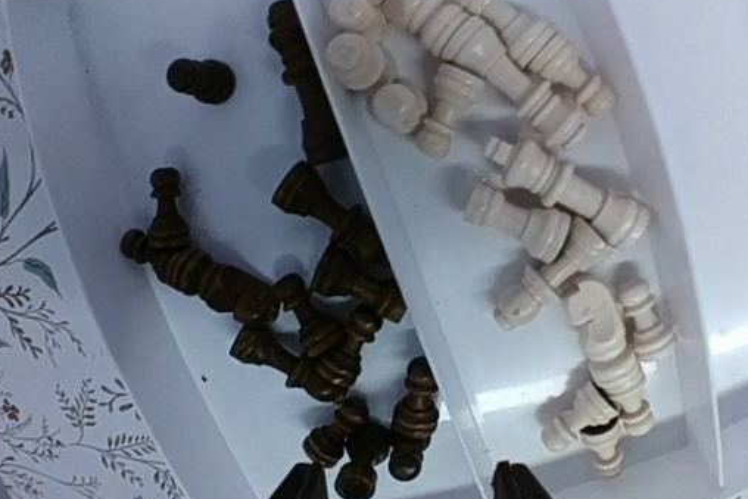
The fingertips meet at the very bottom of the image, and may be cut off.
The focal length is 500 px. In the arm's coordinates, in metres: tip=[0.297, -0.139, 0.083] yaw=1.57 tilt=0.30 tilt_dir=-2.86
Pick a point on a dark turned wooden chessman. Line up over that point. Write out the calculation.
Dark turned wooden chessman: at (415, 421)
Spot straight below the gripper: (427, 368)
Offset right in the image ≈ -0.004 m
Offset up in the image ≈ -0.022 m
Image right, in the arm's axes = (cos(yaw), sin(yaw)) = (cos(1.57), sin(1.57)) = (0.001, 1.000)
Image up, in the arm's axes = (-sin(yaw), cos(yaw)) = (-1.000, 0.001)
Move = offset right × image right + offset up × image up = -0.004 × (0.001, 1.000) + (-0.022) × (-1.000, 0.001) = (0.022, -0.004) m
Goal = tip + move = (0.297, -0.139) + (0.022, -0.004) = (0.319, -0.143) m
Length of the move = √(0.022² + (-0.004)²) = 0.022 m
Already lined up (within 0.02 m)? 0.022 ≥ 0.02, so no
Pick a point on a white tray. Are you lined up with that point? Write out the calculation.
White tray: at (745, 142)
Spot straight below the gripper: (427, 368)
Offset right in the image ≈ 0.112 m
Offset up in the image ≈ 0.074 m
Image right, in the arm's axes = (cos(yaw), sin(yaw)) = (cos(1.57), sin(1.57)) = (0.001, 1.000)
Image up, in the arm's axes = (-sin(yaw), cos(yaw)) = (-1.000, 0.001)
Move = offset right × image right + offset up × image up = 0.112 × (0.001, 1.000) + 0.074 × (-1.000, 0.001) = (-0.074, 0.112) m
Goal = tip + move = (0.297, -0.139) + (-0.074, 0.112) = (0.223, -0.027) m
Length of the move = √((-0.074)² + 0.112²) = 0.134 m
Lined up (within 0.02 m)? 0.134 ≥ 0.02, so no
